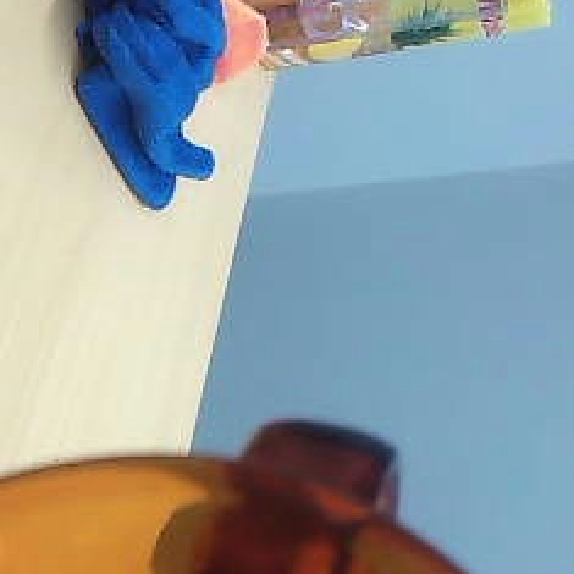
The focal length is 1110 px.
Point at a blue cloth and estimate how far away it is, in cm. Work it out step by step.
Location: (152, 35)
Opposite edges: (82, 52), (225, 37)
Size in the image = sqrt((225 - 82)^2 + (52 - 37)^2) = 144 px
Real size ≈ 7.8 cm
Depth = focal length * real size / size in the image = 1110 * 7.8 / 144 = 60.1 cm
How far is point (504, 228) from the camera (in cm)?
233.7
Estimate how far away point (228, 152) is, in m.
0.813
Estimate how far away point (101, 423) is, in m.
0.603
